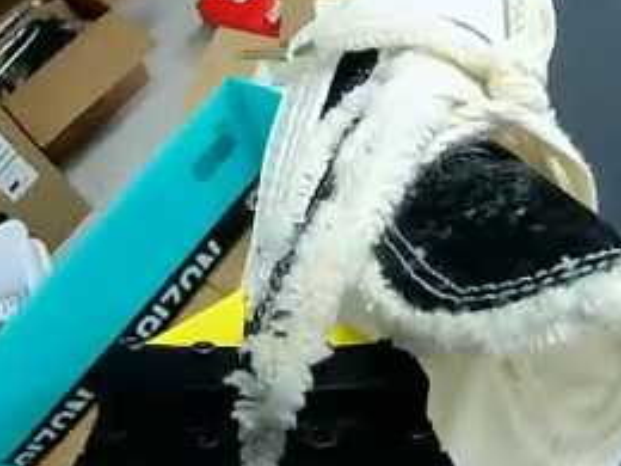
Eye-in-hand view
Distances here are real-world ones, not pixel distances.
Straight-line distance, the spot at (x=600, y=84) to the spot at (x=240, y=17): 1.17 m.
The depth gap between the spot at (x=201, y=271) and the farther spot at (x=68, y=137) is 1.12 m.
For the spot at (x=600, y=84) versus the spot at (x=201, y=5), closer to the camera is the spot at (x=600, y=84).
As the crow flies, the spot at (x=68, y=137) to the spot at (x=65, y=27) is 0.37 m.
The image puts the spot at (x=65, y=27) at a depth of 1.38 m.
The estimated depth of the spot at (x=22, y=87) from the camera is 1.23 m.
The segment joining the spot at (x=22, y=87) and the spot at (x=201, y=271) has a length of 1.20 m.
